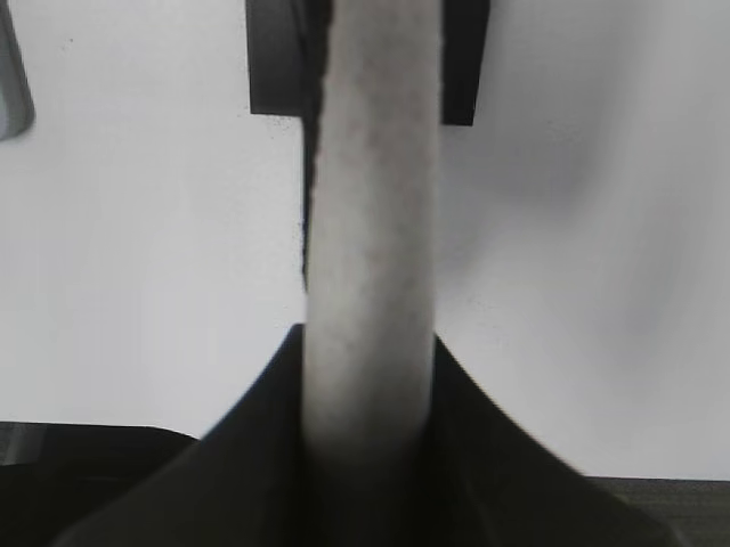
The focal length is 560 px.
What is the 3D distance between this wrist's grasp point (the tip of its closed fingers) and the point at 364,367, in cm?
4.8

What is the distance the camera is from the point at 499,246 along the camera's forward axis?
0.226 m

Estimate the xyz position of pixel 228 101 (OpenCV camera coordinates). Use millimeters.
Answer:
(-49, -53, 197)

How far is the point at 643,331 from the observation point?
0.814 ft

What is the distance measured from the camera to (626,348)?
0.253m

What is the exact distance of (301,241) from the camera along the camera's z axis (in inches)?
8.88

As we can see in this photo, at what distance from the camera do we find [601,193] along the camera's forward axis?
21.4 centimetres

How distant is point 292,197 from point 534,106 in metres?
0.094

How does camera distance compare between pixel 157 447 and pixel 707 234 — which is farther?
pixel 157 447

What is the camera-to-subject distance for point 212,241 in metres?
0.225

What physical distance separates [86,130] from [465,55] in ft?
0.446

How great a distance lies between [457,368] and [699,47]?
0.157 metres

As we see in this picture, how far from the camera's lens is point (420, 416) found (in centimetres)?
8.0

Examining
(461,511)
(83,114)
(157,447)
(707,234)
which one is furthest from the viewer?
(157,447)

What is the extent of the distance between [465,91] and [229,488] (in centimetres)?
15.8

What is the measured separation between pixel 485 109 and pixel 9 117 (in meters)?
0.165

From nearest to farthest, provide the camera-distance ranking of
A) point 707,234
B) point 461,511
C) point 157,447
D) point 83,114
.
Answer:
point 461,511 → point 83,114 → point 707,234 → point 157,447

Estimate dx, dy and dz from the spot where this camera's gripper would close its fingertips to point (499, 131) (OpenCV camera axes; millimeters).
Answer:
(49, -69, 81)

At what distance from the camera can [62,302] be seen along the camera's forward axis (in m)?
0.241

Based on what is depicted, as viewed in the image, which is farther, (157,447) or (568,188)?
(157,447)

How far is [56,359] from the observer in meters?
0.257

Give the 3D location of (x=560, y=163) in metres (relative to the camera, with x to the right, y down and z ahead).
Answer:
(0.071, -0.033, 0.208)

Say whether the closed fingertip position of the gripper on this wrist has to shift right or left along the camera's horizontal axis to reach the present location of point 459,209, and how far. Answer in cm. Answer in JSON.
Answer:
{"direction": "right", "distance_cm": 3.7}

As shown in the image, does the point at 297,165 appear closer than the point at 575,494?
No

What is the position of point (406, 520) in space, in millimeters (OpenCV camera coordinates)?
(6, 38, 80)

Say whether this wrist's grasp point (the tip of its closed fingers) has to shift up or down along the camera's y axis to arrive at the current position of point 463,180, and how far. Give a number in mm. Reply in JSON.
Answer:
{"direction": "up", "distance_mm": 53}

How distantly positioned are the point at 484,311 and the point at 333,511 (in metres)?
0.175
